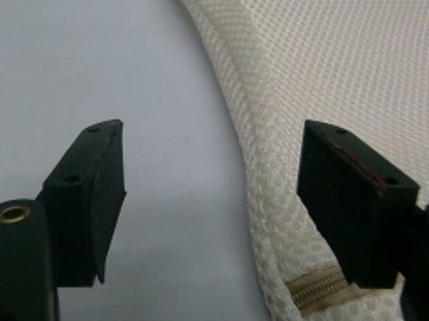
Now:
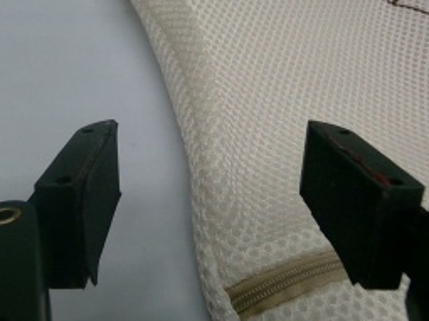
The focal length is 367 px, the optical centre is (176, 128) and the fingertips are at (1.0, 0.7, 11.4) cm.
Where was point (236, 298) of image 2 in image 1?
[297, 293]
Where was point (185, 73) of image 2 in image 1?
[239, 68]
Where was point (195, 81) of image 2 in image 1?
[250, 76]
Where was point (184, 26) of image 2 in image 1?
[238, 23]
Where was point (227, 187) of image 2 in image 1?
[286, 180]
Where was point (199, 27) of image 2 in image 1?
[253, 25]
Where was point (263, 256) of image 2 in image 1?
[325, 251]
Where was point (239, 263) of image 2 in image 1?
[300, 256]
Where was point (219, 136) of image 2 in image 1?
[276, 130]
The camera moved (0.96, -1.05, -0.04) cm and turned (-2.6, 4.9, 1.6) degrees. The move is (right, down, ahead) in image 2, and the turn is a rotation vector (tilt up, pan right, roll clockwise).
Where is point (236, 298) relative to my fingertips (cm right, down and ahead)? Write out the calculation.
In image 1: (297, 293)
Lens distortion: small
With the camera's turn undone = (297, 293) rotated by (2.6, -4.9, -1.6) degrees = (265, 267)
Parallax in y = 267 - 298 = -31 px
Pixels from centre = 267 - 128 = 139 px
Depth = (focal length * move down - pixels from centre * move ahead) / parallax = (367 * (-1.05) - 139 * (-0.04)) / (-31) = (-385.35 - (-5.56)) / (-31) = -379.79 / (-31) = 12.3 cm
Right of the camera = (x - centre x) * depth / focal length = (236 - 176) * 12.3 / 367 = 2.0 cm
Down from the camera = (y - centre y) * depth / focal length = (298 - 128) * 12.3 / 367 = 5.7 cm
From the fingertips = (right, down, depth) - fingertips = (2.0, 5.7, 12.3) - (1.0, 0.7, 11.4) = (1.0, 5.0, 0.9) cm
Is that point where the fingertips would close? no
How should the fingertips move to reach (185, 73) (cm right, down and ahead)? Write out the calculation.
In image 1: (239, 68)
Lens distortion: small
With the camera's turn undone = (239, 68) rotated by (2.6, -4.9, -1.6) degrees = (206, 50)
Parallax in y = 50 - 73 = -23 px
Pixels from centre = 50 - 128 = -78 px
Depth = (focal length * move down - pixels from centre * move ahead) / parallax = (367 * (-1.05) - (-78) * (-0.04)) / (-23) = (-385.35 - 3.12) / (-23) = -388.47 / (-23) = 16.9 cm
Right of the camera = (x - centre x) * depth / focal length = (185 - 176) * 16.9 / 367 = 0.4 cm
Down from the camera = (y - centre y) * depth / focal length = (73 - 128) * 16.9 / 367 = -2.5 cm
From the fingertips = (right, down, depth) - fingertips = (0.4, -2.5, 16.9) - (1.0, 0.7, 11.4) = (-0.6, -3.2, 5.5) cm
Is that point where the fingertips would close? no
